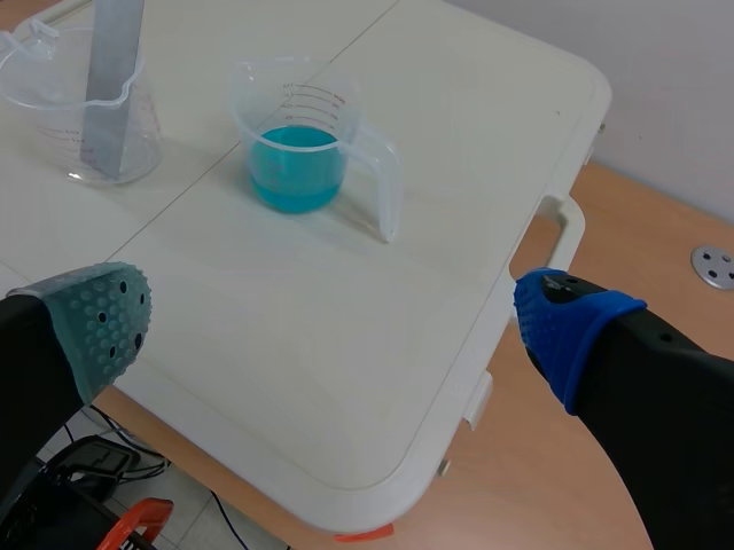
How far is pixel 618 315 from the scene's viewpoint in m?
0.084

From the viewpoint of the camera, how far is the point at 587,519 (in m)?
0.475

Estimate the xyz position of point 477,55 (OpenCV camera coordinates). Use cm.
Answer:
(11.3, -23.6, 48.4)

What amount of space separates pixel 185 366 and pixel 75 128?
18.5 cm

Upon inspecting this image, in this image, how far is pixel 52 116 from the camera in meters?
0.298

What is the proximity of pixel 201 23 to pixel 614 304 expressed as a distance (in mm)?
523

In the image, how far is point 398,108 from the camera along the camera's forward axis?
0.433 m

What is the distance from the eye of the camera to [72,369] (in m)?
0.088

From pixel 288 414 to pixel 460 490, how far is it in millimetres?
284

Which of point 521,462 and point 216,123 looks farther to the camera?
point 521,462

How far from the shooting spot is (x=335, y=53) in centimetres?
46.3

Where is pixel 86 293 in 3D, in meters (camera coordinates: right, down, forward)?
(-0.058, 0.004, 0.090)

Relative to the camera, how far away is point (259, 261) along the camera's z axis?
0.337m

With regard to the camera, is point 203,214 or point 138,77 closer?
point 138,77

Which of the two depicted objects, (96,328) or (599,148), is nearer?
(96,328)

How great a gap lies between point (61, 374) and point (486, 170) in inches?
14.69

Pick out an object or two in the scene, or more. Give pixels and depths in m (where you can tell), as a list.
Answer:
- grey metal plate [112,81]: 0.335 m
- clear beaker [46,109]

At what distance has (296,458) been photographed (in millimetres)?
270
